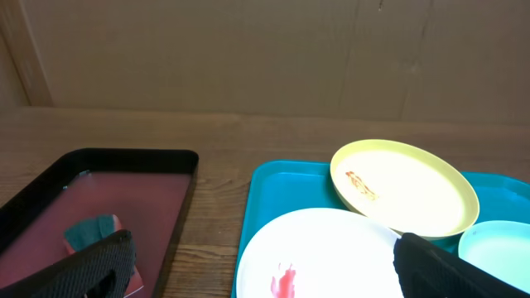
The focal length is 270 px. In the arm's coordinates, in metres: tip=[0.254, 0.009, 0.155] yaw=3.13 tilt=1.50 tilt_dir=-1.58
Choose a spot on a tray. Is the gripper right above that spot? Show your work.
Tray: pixel (291, 185)
Where the gripper would land: below the image
Offset right in the image ≈ 0.047 m
Offset up in the image ≈ 0.251 m
Image right, in the arm's axes = (cos(yaw), sin(yaw)) = (cos(3.13), sin(3.13)) = (-1.000, 0.012)
Image up, in the arm's axes = (-sin(yaw), cos(yaw)) = (-0.012, -1.000)
Move = offset right × image right + offset up × image up = 0.047 × (-1.000, 0.012) + 0.251 × (-0.012, -1.000) = (-0.050, -0.250) m
New position = tip + move = (0.254, 0.009) + (-0.050, -0.250) = (0.204, -0.241) m
Distance to move = √((-0.050)² + (-0.250)²) = 0.255 m
Lined up (within 0.02 m)? 0.255 ≥ 0.02, so no
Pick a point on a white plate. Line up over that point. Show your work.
White plate: pixel (325, 245)
Where the gripper would land: below the image
Offset right in the image ≈ 0.073 m
Offset up in the image ≈ 0.136 m
Image right, in the arm's axes = (cos(yaw), sin(yaw)) = (cos(3.13), sin(3.13)) = (-1.000, 0.012)
Image up, in the arm's axes = (-sin(yaw), cos(yaw)) = (-0.012, -1.000)
Move = offset right × image right + offset up × image up = 0.073 × (-1.000, 0.012) + 0.136 × (-0.012, -1.000) = (-0.075, -0.135) m
New position = tip + move = (0.254, 0.009) + (-0.075, -0.135) = (0.179, -0.126) m
Distance to move = √((-0.075)² + (-0.135)²) = 0.154 m
Lined up before the move (within 0.02 m)? 0.154 ≥ 0.02, so no
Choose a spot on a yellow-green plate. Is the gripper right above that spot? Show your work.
Yellow-green plate: pixel (398, 185)
Where the gripper would land: below the image
Offset right in the image ≈ 0.200 m
Offset up in the image ≈ 0.244 m
Image right, in the arm's axes = (cos(yaw), sin(yaw)) = (cos(3.13), sin(3.13)) = (-1.000, 0.012)
Image up, in the arm's axes = (-sin(yaw), cos(yaw)) = (-0.012, -1.000)
Move = offset right × image right + offset up × image up = 0.200 × (-1.000, 0.012) + 0.244 × (-0.012, -1.000) = (-0.203, -0.242) m
New position = tip + move = (0.254, 0.009) + (-0.203, -0.242) = (0.051, -0.233) m
Distance to move = √((-0.203)² + (-0.242)²) = 0.316 m
Lined up (within 0.02 m)? 0.316 ≥ 0.02, so no
